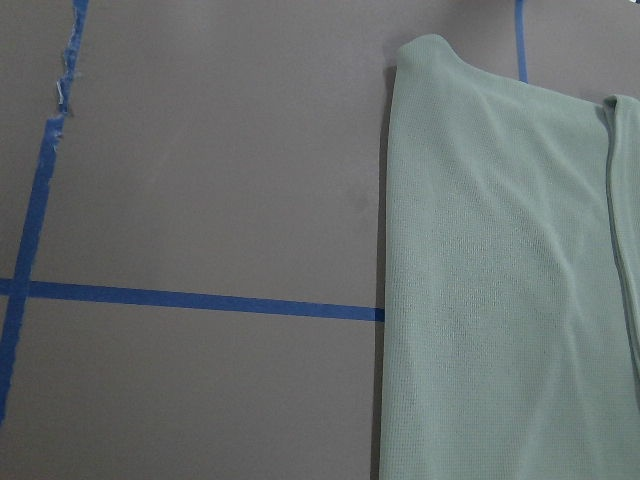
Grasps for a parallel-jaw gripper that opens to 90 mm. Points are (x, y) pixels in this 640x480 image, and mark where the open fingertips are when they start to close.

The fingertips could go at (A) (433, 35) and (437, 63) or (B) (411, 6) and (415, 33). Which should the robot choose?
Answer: A

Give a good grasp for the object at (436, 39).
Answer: [[425, 23], [425, 74]]

